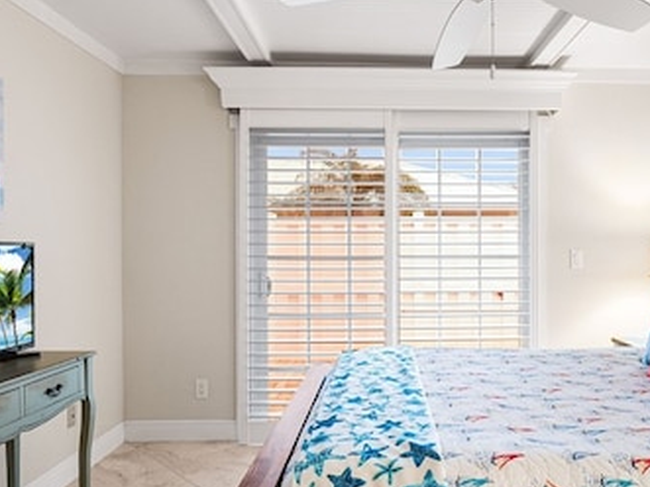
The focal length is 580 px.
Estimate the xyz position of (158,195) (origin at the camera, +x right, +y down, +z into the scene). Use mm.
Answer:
(-1053, -304, 3911)

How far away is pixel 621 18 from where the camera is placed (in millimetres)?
1898

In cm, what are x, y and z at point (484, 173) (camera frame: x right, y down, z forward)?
(106, -46, 375)

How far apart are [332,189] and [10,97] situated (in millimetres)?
1785

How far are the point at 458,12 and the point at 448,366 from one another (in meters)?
1.34

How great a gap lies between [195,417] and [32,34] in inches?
93.4

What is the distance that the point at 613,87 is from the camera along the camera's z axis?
3.73m

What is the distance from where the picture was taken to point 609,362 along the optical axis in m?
2.31

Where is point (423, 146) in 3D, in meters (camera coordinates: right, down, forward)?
(0.66, -0.64, 3.80)

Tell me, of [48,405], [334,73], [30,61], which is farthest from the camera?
[334,73]

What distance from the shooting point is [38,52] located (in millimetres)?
3087

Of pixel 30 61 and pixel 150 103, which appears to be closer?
pixel 30 61

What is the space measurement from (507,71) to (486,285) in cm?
137

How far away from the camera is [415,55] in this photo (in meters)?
3.63

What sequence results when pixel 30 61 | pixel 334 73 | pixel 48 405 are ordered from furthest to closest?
pixel 334 73, pixel 30 61, pixel 48 405

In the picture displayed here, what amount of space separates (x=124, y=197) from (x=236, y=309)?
3.33 ft

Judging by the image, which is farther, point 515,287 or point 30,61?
point 515,287

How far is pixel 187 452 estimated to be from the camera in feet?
11.9

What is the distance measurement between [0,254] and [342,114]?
2068 millimetres

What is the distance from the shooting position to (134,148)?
3929 mm

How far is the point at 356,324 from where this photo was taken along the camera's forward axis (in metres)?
3.78

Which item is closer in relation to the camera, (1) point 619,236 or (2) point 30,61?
(2) point 30,61

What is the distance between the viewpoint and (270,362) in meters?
3.82
